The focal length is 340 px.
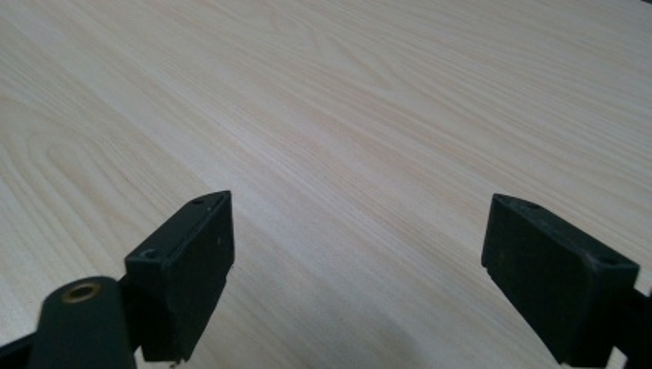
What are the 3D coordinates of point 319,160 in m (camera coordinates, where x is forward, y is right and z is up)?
(0.175, -0.003, 0.012)

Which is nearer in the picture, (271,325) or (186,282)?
(186,282)

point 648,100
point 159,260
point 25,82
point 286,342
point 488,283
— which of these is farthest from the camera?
point 648,100

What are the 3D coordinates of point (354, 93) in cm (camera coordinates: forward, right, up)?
(21.3, 1.8, 5.8)

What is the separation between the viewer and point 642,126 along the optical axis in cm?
22.6

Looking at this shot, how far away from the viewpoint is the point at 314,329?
0.407ft

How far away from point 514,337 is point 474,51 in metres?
0.218

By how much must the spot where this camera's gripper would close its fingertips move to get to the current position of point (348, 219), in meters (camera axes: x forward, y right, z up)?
(0.043, 0.002, -0.010)

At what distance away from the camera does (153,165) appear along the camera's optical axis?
6.38 inches

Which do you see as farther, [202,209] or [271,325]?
[271,325]

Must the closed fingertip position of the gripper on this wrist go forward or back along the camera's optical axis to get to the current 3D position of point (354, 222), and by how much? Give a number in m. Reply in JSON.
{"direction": "forward", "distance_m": 0.042}

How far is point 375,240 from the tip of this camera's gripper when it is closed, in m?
0.044

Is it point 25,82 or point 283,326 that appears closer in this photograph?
point 283,326

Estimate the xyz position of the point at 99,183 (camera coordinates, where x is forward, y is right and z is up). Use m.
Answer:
(0.153, -0.104, 0.000)

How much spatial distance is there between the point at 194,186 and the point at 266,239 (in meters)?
0.044

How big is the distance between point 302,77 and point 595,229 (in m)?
0.184

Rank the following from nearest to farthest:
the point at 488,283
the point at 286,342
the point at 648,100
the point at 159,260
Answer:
the point at 159,260
the point at 286,342
the point at 488,283
the point at 648,100

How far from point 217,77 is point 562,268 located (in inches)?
7.87

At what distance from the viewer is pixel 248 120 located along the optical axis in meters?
0.188

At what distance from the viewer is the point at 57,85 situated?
190mm

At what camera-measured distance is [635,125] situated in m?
0.226

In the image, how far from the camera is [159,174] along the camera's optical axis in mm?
159

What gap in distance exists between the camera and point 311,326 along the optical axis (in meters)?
0.124

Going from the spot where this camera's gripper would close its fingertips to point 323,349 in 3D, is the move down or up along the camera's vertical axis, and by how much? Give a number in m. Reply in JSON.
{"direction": "down", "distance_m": 0.053}

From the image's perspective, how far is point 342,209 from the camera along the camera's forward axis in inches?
6.21

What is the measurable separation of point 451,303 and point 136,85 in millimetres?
204

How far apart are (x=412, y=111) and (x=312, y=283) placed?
12.8cm
